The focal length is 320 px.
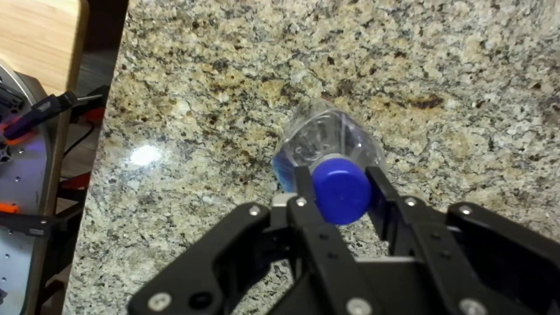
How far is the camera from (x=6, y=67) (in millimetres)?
381

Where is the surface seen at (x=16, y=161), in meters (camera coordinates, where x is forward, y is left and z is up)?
(0.411, 0.340, -0.004)

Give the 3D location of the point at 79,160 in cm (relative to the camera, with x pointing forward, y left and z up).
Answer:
(122.1, 76.9, -0.9)

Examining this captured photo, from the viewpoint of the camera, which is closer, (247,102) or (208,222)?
(247,102)

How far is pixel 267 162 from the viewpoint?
0.339m

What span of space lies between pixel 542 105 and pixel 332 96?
0.201 meters

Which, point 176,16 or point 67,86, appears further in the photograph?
point 67,86

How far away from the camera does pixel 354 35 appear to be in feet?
0.991

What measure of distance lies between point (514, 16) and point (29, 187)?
1.905 feet

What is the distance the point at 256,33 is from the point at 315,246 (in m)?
0.259

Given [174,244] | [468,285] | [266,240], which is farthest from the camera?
[174,244]

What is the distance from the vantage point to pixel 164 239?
0.369 m

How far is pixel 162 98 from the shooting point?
32.7 centimetres

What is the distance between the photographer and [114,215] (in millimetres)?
365

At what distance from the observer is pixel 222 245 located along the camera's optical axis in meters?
0.101

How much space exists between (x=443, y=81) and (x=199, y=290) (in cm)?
30.5

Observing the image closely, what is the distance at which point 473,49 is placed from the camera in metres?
0.299
